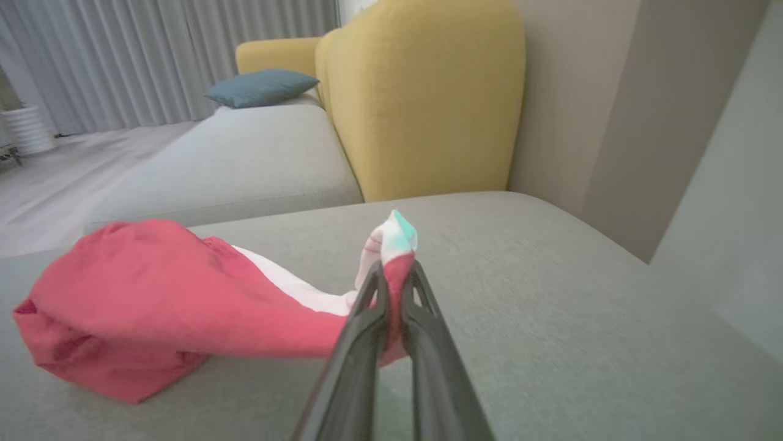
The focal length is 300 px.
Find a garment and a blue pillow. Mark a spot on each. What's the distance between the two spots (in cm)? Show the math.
Garment: at (156, 297), depth ≈ 15.7 cm
Blue pillow: at (262, 87), depth ≈ 148.6 cm
Difference across the image ≈ 96.4 cm
Depth difference = 148.6 − 15.7 = 132.9 cm
Total distance = √(difference across the image² + depth difference²) = √(96.4² + 132.9²) = 164.2 cm
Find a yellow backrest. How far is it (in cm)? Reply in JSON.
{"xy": [419, 66], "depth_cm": 48.9}
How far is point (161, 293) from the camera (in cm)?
15.9
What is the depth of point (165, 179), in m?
0.638
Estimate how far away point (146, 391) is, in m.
0.203
